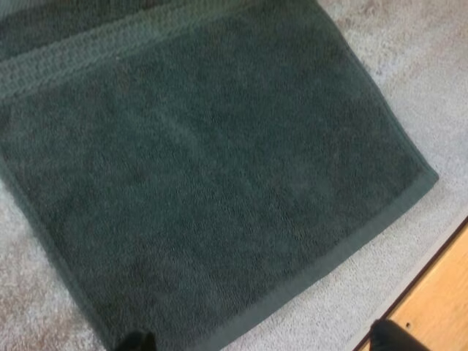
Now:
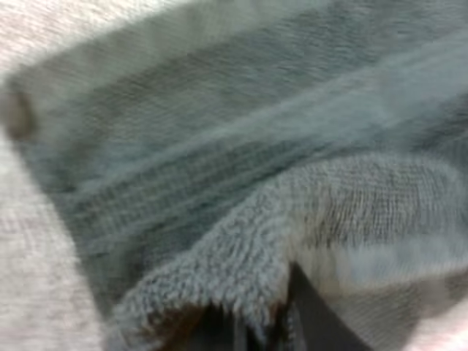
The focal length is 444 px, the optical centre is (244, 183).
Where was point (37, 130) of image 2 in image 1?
out of view
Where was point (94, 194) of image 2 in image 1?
out of view
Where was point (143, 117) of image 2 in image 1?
out of view
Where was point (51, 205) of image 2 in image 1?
out of view
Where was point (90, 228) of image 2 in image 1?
out of view
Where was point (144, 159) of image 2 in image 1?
out of view
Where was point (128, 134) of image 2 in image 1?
out of view
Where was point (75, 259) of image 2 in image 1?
out of view
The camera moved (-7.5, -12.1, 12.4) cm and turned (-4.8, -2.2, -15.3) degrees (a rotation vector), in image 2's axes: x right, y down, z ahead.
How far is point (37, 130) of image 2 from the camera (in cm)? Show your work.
Match in image 1: out of view, so can't triangulate
Depth ~ 10.9 cm
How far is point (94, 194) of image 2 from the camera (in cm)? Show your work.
Match in image 1: out of view, so can't triangulate
Depth ~ 11.2 cm
